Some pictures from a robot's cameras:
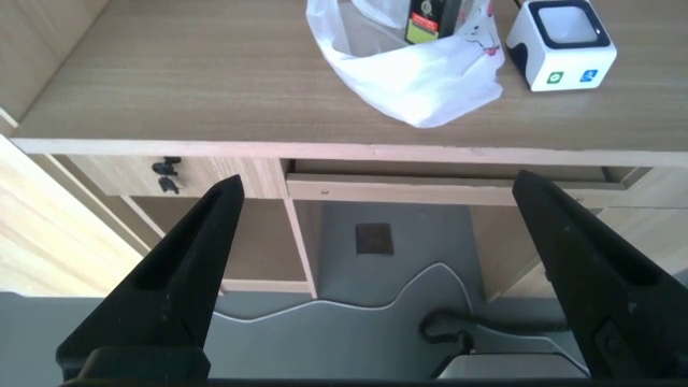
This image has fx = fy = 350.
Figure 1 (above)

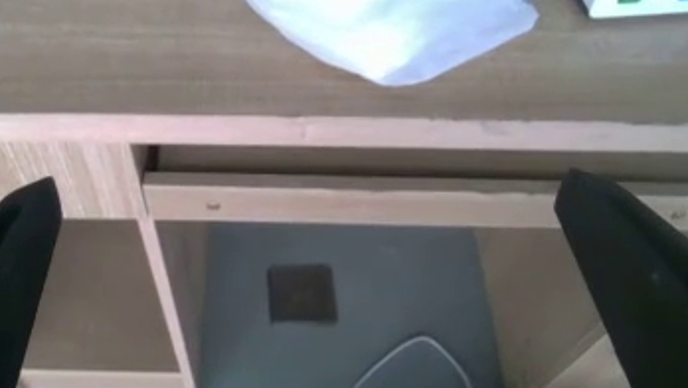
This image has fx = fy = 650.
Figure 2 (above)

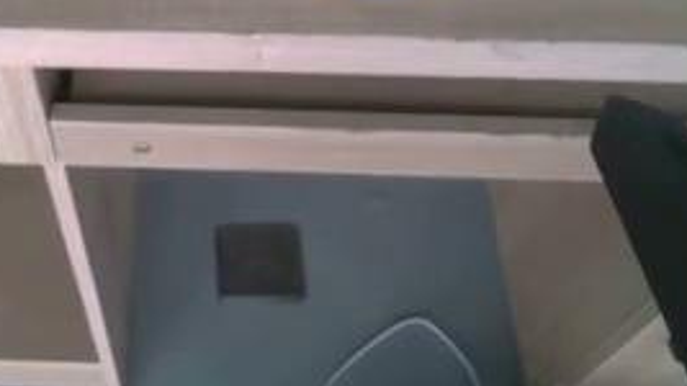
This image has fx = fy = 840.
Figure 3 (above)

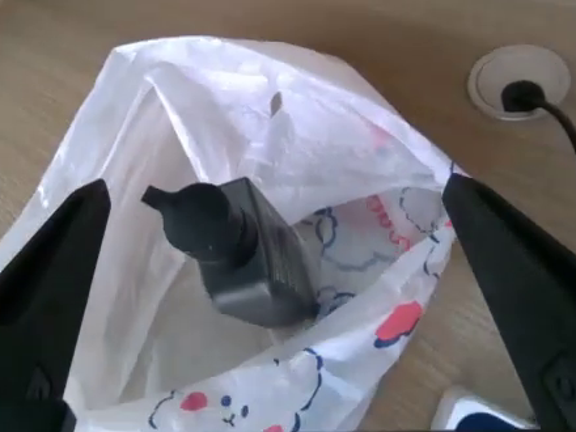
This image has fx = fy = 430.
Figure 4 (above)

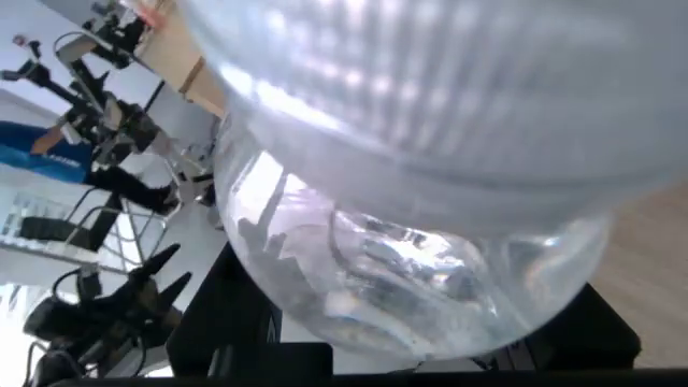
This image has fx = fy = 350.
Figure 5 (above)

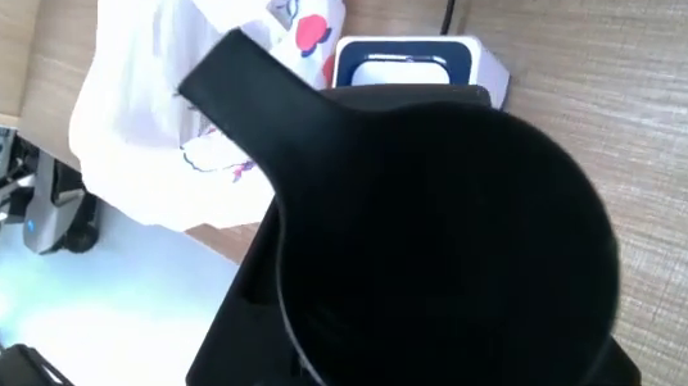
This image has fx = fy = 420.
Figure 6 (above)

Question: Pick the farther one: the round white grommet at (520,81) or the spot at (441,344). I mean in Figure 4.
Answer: the round white grommet at (520,81)

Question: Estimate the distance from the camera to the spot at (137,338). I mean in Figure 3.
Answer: roughly 105.2 centimeters

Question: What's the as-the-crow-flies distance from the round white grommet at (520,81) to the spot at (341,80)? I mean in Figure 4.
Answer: roughly 13.2 centimeters

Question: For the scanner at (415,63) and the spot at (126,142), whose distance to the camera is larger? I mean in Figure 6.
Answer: the spot at (126,142)

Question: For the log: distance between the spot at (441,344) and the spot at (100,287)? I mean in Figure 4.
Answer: roughly 22.9 centimeters

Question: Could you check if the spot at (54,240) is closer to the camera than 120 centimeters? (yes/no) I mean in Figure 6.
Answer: no

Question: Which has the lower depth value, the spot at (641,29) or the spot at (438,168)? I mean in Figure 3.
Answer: the spot at (641,29)

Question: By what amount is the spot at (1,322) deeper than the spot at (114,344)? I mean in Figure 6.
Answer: roughly 51.9 centimeters

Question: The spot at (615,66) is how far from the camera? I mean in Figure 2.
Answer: roughly 49.3 centimeters

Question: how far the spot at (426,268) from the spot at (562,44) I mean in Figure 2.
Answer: roughly 73.9 centimeters

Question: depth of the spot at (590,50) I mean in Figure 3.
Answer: roughly 45.2 centimeters

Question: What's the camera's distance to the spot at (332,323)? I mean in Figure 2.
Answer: roughly 110.7 centimeters

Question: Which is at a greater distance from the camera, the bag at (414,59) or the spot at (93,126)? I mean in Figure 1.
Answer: the spot at (93,126)

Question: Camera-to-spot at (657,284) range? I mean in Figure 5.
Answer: roughly 36.2 centimeters

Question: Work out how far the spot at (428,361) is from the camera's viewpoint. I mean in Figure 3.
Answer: roughly 110.6 centimeters

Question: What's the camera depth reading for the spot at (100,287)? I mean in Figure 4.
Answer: roughly 30.0 centimeters

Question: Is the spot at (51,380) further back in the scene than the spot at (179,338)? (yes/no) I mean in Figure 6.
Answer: no

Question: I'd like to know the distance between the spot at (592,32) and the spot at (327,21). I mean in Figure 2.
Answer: roughly 21.9 centimeters

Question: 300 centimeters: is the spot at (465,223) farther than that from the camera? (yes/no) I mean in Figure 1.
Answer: no

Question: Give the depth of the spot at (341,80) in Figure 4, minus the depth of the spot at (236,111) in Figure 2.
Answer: -16.8 centimeters

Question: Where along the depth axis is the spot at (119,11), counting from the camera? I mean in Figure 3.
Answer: roughly 41.2 centimeters

